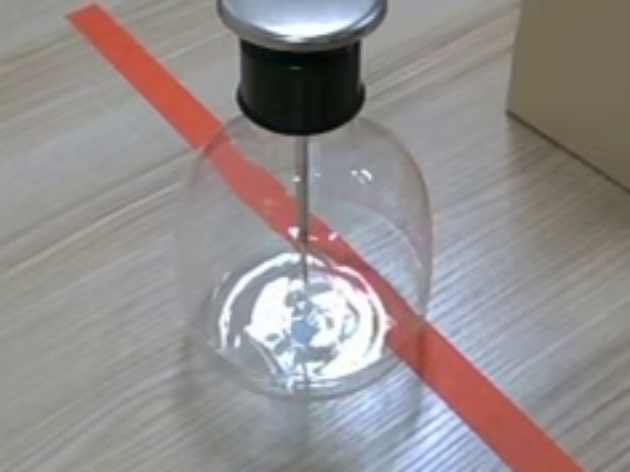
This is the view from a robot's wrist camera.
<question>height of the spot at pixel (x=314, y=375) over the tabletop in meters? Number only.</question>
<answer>0.02</answer>
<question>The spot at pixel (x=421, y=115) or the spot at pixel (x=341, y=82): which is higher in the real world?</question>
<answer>spot at pixel (x=341, y=82)</answer>
